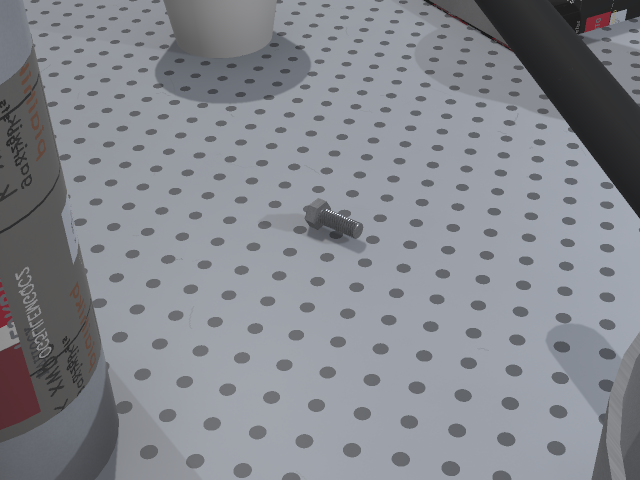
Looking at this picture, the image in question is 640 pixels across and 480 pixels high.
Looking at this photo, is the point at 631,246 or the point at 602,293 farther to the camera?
the point at 631,246

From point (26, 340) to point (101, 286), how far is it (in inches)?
5.30

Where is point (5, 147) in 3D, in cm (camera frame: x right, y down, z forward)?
(-8.0, -2.4, 22.8)

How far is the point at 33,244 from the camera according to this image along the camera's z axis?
0.25 metres

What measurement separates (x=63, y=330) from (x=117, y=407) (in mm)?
74

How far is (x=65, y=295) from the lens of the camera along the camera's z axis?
0.879 feet

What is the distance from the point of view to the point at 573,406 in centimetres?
33.2

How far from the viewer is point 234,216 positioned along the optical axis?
433mm

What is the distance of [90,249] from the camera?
1.358 ft

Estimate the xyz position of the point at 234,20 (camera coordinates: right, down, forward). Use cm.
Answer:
(-5.3, -13.6, 55.4)

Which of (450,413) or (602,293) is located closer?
(450,413)

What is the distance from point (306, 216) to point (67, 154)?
149 millimetres

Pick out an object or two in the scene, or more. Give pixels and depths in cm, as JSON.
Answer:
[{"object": "bolt", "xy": [331, 219], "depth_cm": 41.5}]

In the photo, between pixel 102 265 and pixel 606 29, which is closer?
pixel 102 265

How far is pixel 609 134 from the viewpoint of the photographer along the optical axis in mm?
289

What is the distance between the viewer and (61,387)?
0.28 meters

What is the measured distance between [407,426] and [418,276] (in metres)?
0.09

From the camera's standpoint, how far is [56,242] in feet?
0.85
